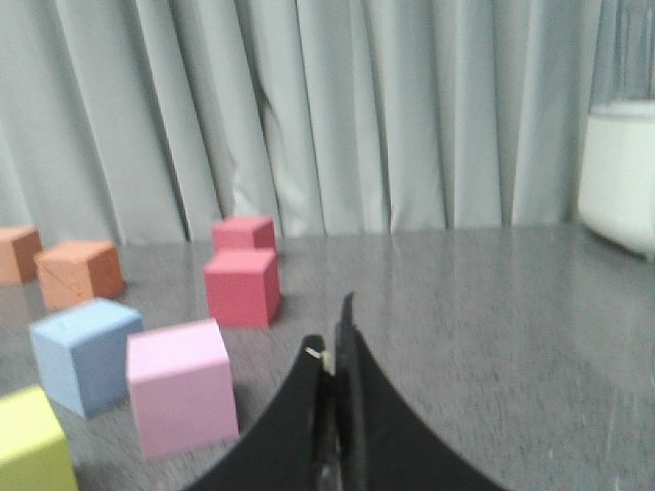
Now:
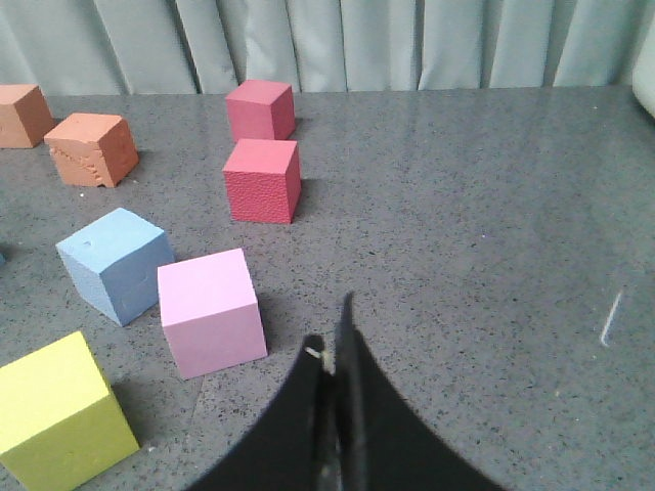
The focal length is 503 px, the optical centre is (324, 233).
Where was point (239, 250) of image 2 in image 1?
[215, 324]
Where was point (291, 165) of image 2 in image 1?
[270, 270]
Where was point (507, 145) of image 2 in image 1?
[475, 265]
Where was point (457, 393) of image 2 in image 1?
hidden
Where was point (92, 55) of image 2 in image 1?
[93, 210]
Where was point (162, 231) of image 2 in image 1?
[139, 317]
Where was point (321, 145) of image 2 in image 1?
[301, 271]
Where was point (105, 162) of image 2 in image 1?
[91, 283]
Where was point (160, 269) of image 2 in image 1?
[132, 341]
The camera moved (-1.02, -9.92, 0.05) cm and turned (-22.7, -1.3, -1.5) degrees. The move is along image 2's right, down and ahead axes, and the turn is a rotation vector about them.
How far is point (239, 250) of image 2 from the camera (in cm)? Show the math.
Same point in image 1: (215, 324)
Lens distortion: small
Corrected for the turn = (215, 324) rotated by (22.7, 1.3, 1.5) degrees = (226, 119)
Shift in y = 119 - 250 = -131 px
Pixels from centre = 119 - 233 = -114 px
Depth = (focal length · move down - pixels from centre · move ahead) / shift = (503 · (-9.92) - (-114) · 0.05) / (-131) = (-4989.76 - (-5.7)) / (-131) = -4984.06 / (-131) = 38.0 cm
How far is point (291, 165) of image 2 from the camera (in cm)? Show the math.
Same point in image 1: (270, 270)
Lens distortion: small
Corrected for the turn = (270, 270) rotated by (22.7, 1.3, 1.5) degrees = (281, 64)
Shift in y = 64 - 165 = -101 px
Pixels from centre = 64 - 233 = -169 px
Depth = (focal length · move down - pixels from centre · move ahead) / shift = (503 · (-9.92) - (-169) · 0.05) / (-101) = (-4989.76 - (-8.45)) / (-101) = -4981.31 / (-101) = 49.3 cm
